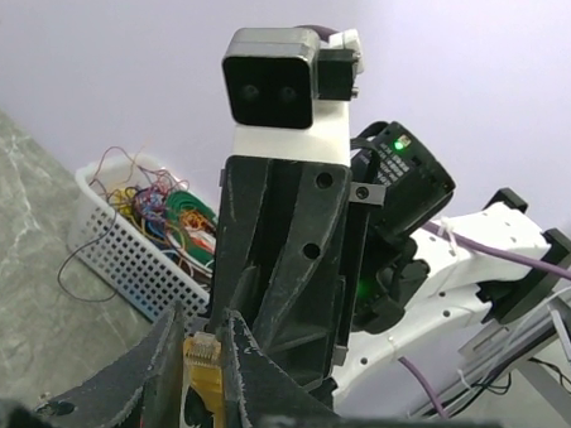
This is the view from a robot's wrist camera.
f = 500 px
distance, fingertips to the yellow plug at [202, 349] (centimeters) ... 1
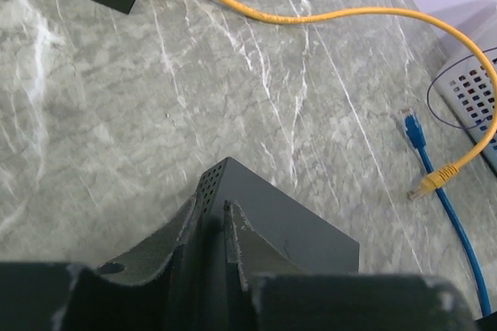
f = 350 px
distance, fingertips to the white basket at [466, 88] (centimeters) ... 45
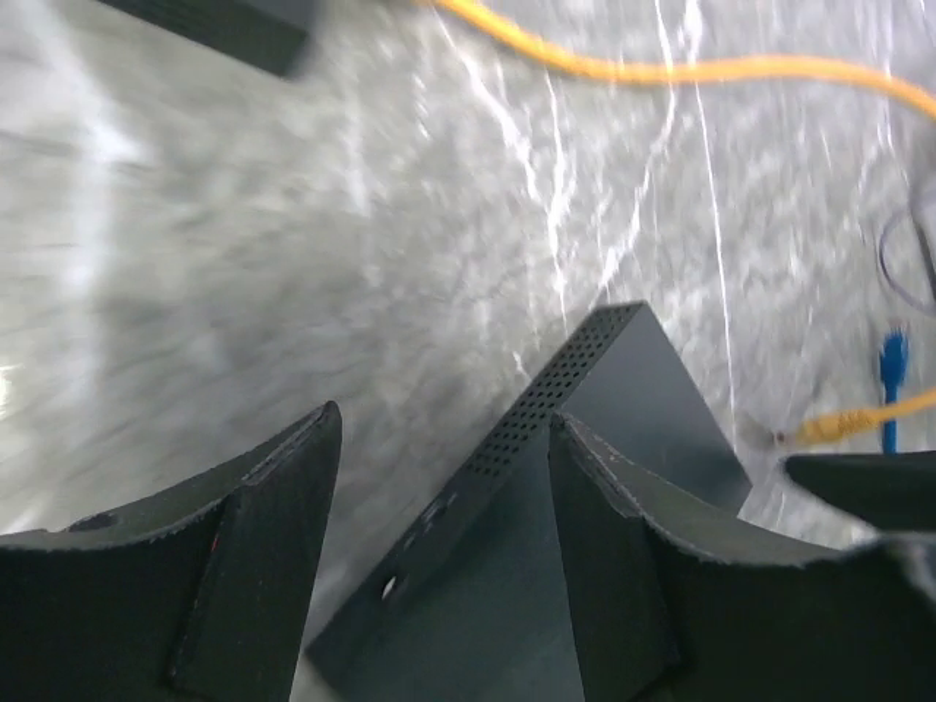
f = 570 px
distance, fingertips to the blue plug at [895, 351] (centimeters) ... 36
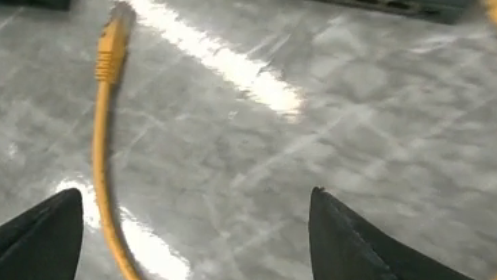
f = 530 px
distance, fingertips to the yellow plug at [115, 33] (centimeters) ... 15
